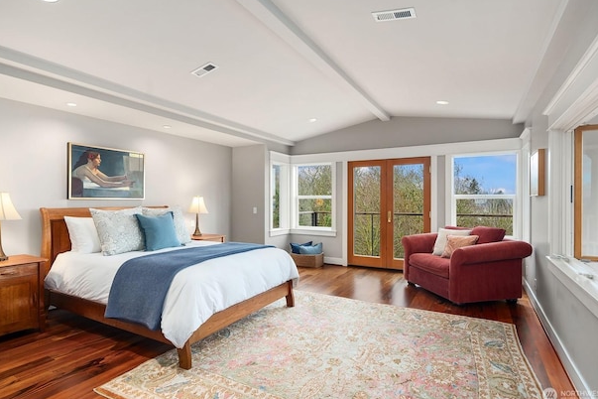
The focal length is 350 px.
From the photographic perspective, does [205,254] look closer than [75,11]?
No

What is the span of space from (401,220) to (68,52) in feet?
15.9

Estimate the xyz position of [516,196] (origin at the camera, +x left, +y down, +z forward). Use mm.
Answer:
(-3059, -48, 4880)

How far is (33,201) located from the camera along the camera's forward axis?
3595 mm

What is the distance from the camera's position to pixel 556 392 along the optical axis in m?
2.15

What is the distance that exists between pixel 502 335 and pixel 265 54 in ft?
10.8

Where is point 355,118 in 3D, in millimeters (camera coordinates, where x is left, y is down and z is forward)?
(-941, -1345, 5769)

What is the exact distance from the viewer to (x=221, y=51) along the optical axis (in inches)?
121

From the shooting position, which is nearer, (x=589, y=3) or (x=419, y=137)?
(x=589, y=3)

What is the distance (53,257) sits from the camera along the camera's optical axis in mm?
3624

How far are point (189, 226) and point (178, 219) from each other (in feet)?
3.49

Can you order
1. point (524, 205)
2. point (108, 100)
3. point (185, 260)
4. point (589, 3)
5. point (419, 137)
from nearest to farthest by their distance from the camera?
point (589, 3)
point (185, 260)
point (108, 100)
point (524, 205)
point (419, 137)

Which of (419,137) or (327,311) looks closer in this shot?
(327,311)

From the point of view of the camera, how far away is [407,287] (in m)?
4.72

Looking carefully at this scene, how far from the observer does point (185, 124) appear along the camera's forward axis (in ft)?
14.7

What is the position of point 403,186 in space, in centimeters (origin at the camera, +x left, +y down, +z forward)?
(-172, -22, 572)

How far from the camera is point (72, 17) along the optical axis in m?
2.36

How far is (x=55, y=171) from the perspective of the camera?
378 centimetres

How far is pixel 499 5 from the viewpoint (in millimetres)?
2222

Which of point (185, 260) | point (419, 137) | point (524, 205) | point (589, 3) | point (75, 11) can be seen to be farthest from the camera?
point (419, 137)

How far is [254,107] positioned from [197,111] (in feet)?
2.37

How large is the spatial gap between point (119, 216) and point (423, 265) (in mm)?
3627

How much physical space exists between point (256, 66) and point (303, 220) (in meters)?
3.73
